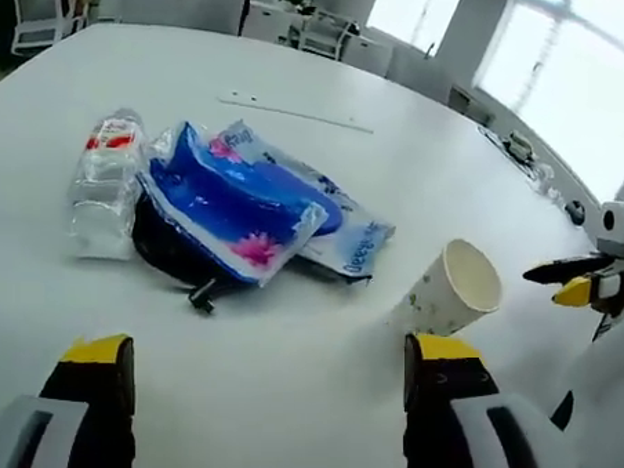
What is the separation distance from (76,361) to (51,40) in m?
2.55

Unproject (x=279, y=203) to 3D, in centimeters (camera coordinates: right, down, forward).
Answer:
(-2.3, -2.2, 20.6)

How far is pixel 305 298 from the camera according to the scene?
0.748 feet

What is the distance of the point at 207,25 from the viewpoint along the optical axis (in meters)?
0.81

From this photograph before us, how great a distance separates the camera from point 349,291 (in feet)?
0.82

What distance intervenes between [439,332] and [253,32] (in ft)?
10.52

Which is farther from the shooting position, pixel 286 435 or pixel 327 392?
pixel 327 392

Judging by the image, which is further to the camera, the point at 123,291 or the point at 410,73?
the point at 410,73

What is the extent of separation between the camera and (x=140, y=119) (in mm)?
229

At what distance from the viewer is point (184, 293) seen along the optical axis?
0.19 metres

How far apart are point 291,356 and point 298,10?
145.49 inches

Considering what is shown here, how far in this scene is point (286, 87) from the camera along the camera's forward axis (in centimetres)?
54.2

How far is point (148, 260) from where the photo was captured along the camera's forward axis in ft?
0.59

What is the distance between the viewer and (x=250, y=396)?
6.34 inches

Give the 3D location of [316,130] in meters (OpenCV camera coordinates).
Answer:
(0.010, -0.163, 0.444)

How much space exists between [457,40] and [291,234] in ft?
10.95

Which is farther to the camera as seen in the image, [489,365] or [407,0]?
[407,0]
